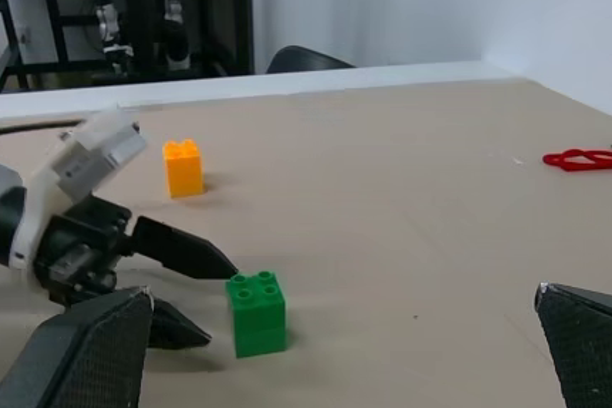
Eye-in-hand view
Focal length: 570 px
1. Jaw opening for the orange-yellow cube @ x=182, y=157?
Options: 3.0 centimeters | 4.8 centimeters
3.0 centimeters
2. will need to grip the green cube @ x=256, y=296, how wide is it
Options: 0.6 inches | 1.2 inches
1.2 inches
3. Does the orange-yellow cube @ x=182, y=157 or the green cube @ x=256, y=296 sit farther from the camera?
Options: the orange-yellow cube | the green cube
the orange-yellow cube
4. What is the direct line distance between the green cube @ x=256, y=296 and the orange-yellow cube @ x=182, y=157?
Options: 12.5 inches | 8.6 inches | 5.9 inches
8.6 inches
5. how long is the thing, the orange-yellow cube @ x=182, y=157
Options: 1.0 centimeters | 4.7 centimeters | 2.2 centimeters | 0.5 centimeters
4.7 centimeters
